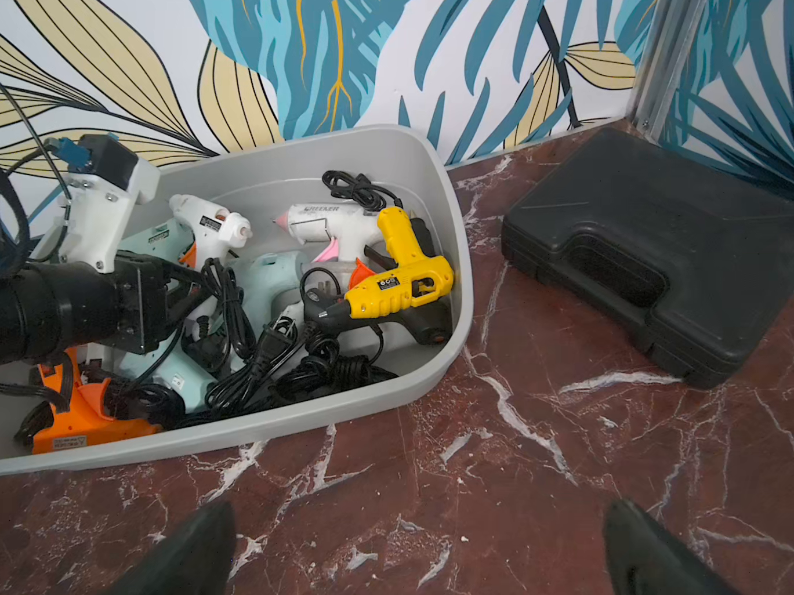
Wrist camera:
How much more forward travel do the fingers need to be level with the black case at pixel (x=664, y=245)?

27.4 cm

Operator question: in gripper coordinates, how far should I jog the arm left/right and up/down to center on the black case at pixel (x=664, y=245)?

right by 22.2 cm, then down by 2.9 cm

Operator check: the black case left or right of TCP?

right

